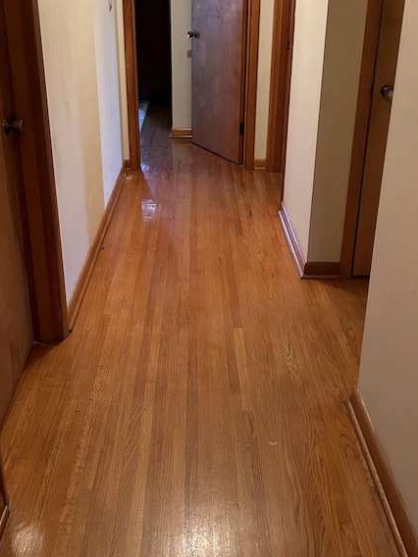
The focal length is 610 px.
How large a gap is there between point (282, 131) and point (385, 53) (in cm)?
184

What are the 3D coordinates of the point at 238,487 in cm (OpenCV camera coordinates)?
(8, 59, 176)

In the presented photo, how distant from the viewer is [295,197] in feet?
10.3

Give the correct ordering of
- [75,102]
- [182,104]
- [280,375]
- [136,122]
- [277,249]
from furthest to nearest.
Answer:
[182,104] → [136,122] → [277,249] → [75,102] → [280,375]

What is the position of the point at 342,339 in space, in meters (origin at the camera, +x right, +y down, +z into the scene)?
(0.53, 0.24, 2.43)

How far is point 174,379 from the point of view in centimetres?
218

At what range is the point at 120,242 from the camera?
323cm

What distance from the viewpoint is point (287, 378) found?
2.20 meters

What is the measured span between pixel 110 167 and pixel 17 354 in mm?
1804

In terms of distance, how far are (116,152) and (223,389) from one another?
2.28m

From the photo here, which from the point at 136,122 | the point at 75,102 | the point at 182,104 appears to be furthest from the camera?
the point at 182,104

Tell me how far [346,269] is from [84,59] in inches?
63.2

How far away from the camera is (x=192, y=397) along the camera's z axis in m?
2.09

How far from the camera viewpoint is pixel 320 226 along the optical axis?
2.78 meters

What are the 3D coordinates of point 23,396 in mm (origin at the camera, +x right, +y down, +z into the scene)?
(-637, 403, 2090)

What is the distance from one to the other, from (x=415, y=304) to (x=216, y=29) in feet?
11.4

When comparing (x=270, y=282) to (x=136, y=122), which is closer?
(x=270, y=282)

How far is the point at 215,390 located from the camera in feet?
6.99

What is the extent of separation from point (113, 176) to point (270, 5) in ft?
5.10

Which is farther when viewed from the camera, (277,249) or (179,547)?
(277,249)

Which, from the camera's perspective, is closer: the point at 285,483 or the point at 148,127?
the point at 285,483

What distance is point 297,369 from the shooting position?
2248 millimetres

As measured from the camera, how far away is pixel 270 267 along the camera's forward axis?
299 cm
